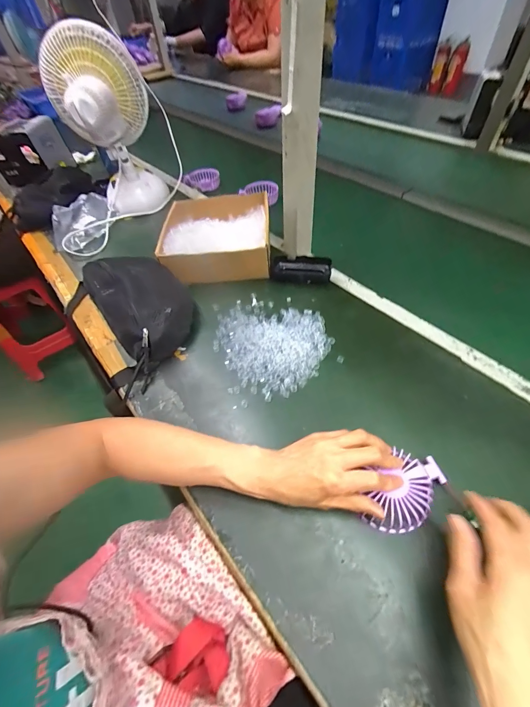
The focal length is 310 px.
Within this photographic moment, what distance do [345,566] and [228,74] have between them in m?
2.386

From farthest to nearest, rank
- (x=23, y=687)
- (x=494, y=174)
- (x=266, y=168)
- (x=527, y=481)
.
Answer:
1. (x=266, y=168)
2. (x=494, y=174)
3. (x=527, y=481)
4. (x=23, y=687)

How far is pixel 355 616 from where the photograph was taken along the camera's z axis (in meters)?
0.296

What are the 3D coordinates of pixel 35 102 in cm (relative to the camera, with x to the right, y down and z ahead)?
(-102.5, -112.0, 139.3)

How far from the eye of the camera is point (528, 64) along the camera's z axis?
78.7 cm

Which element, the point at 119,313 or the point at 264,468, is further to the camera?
the point at 119,313

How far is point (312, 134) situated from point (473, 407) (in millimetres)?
453

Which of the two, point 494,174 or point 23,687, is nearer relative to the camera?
point 23,687

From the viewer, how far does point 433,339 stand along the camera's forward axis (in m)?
0.482

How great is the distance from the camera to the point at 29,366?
131.4cm

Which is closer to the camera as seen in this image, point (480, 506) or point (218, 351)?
point (480, 506)

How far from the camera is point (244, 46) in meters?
1.773

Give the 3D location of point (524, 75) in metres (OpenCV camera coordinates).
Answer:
(0.665, -0.715, 0.800)

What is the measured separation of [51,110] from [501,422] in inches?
78.45

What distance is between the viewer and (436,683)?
0.266m

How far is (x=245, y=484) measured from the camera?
0.335 metres

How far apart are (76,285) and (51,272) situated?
7.7 centimetres

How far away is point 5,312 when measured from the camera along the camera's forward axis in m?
1.330

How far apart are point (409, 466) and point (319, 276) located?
1.159 ft

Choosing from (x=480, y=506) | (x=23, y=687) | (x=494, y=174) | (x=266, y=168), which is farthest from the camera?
(x=266, y=168)

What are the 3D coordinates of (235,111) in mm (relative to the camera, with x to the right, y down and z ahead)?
(-127, -1030, 1328)

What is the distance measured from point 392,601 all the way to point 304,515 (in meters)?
0.110

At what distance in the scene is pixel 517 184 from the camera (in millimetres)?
860
